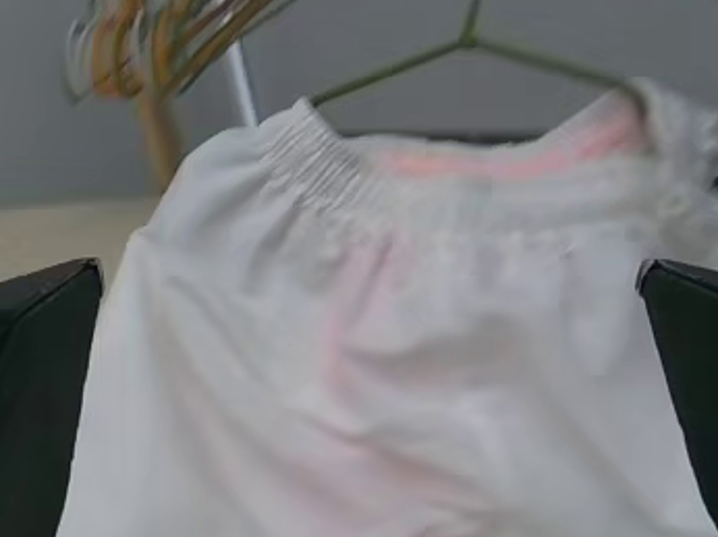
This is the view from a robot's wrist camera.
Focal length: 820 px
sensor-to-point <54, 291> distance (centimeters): 9
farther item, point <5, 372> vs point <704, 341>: point <704, 341>
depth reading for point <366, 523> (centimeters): 32
